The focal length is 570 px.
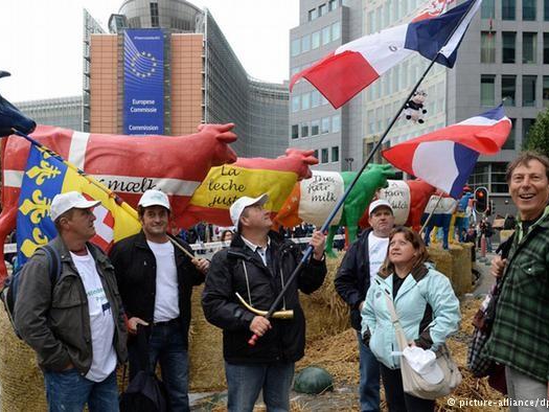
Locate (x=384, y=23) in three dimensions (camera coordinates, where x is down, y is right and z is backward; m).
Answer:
(-15.16, 9.12, -46.78)

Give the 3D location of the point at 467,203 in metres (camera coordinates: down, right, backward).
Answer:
(-0.08, 6.20, -17.90)

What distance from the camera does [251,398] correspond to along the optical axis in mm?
3521

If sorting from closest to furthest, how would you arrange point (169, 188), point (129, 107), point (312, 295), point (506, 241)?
point (506, 241), point (169, 188), point (312, 295), point (129, 107)

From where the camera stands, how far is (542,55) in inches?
1644

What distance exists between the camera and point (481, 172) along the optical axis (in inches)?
1646

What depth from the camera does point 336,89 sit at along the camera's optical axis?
16.6 feet

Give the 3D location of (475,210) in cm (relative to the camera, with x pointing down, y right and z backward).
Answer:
(20, 856, -2378)

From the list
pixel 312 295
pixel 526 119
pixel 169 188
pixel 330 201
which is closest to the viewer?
pixel 169 188

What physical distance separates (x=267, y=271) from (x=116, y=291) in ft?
3.01

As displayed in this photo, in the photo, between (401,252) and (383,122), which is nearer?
(401,252)

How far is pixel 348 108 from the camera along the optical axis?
54.0 m

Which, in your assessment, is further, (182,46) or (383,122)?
(182,46)

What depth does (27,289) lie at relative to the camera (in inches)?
120

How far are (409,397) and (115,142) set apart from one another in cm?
396

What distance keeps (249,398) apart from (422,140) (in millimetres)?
3887

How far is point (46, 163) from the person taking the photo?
469cm

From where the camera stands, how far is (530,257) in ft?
8.99

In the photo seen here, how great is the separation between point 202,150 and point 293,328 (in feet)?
10.0

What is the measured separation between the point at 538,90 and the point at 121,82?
171 feet

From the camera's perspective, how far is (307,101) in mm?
57868

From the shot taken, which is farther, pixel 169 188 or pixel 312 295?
pixel 312 295

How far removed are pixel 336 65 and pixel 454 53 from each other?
3.44ft
